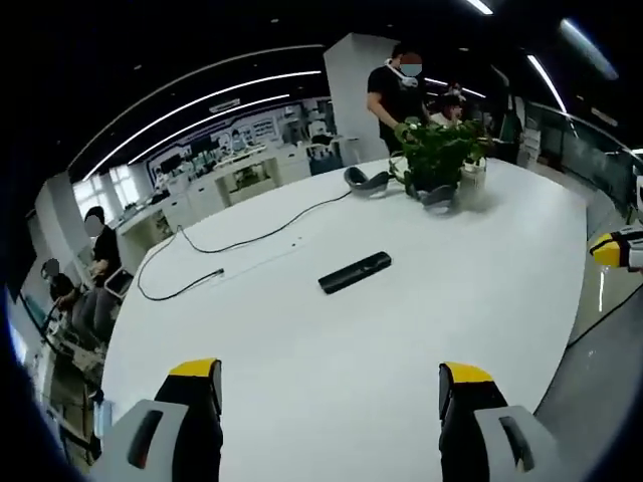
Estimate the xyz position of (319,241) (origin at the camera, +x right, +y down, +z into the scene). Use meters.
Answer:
(-0.029, -0.036, 0.530)

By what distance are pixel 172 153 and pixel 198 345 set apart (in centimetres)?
479.2

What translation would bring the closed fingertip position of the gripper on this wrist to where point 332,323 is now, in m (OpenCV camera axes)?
(0.004, 0.059, 0.205)

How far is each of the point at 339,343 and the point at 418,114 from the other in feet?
5.336

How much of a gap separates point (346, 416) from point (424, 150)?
674 millimetres

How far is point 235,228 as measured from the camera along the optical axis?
70.3 centimetres

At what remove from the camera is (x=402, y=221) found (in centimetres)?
54.1

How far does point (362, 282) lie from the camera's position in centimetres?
39.2

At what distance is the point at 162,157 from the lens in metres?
3.052

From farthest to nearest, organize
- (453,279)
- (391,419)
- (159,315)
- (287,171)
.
(287,171), (159,315), (453,279), (391,419)

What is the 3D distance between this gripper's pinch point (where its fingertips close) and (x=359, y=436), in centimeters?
17.5

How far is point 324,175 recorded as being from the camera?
1.030 m

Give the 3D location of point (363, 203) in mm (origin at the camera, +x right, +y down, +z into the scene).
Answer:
(103, -171, 671)

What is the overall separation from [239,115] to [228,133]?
0.430 metres

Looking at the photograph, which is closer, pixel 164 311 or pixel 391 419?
pixel 391 419

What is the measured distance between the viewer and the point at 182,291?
463 millimetres

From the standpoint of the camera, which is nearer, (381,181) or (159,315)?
(159,315)

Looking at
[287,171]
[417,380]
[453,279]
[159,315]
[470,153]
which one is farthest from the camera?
[287,171]

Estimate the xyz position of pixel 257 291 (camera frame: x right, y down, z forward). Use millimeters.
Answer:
(-154, 74, 420)

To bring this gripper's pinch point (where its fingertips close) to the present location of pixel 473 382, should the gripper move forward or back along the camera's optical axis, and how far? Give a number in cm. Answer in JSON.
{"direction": "back", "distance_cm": 5.8}

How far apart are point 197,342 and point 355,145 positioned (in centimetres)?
314.4

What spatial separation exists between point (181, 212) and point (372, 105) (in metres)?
2.301

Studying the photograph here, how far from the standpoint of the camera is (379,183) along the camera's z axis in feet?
2.229

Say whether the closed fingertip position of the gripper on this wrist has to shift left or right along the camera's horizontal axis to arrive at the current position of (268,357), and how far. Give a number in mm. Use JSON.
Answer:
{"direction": "left", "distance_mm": 94}

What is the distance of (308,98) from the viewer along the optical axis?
11.447ft

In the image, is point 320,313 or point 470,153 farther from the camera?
point 470,153

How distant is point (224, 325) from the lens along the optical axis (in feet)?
1.167
